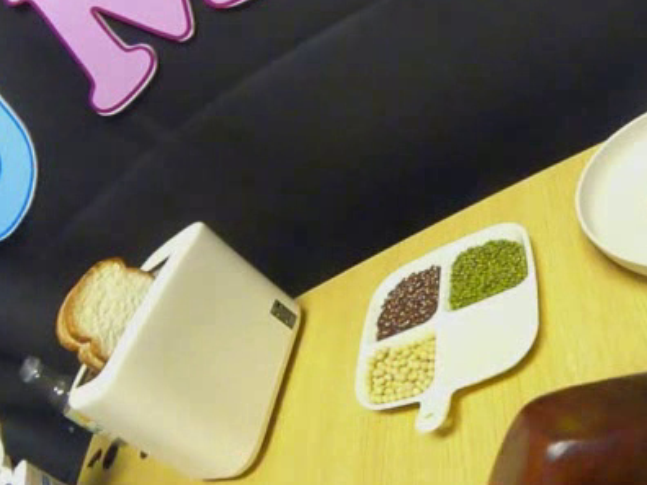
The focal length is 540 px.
The picture puts the white divided dish at (451, 322) at a depth of 14 in.
Of the spot at (209, 90) and the white plate at (628, 203), the more remote from the camera is the spot at (209, 90).
Depth-wise, of the spot at (463, 278) and the spot at (258, 113), the nearer is the spot at (463, 278).
Relative to the camera, the spot at (268, 448) is deeper than the spot at (585, 350) by 6 in.
Between the spot at (183, 177) and the spot at (314, 409), the one closer to the camera is the spot at (314, 409).
Straight-line distance, the spot at (268, 448) to the spot at (183, 177): 15 in.
The real-world distance between the white plate at (628, 203) and the white divided dish at (451, 322) is approximately 6 in.
